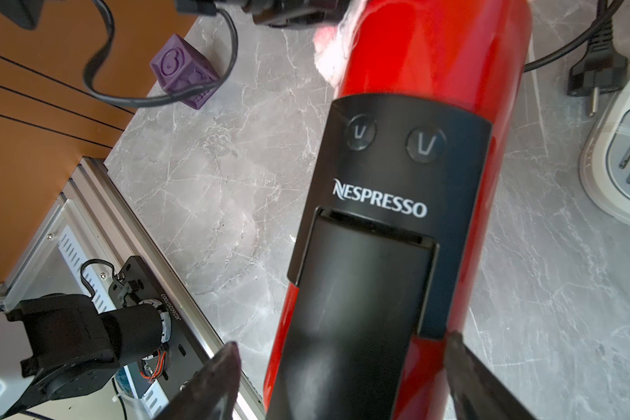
Input: Please report the left/right offset of the purple block seen at (185, 73) from the gripper. I need it in millimeters.
Output: 209 mm left, roughly.
Input: how far do I still have to push forward to be even with the purple block seen at (185, 73)
I need it in millimeters.
Output: Roughly 321 mm.
Input: How far should the fingers shift up or down, in the wrist frame, to be in line with the purple block seen at (185, 73) (millimeters)?
Output: Approximately 70 mm up.
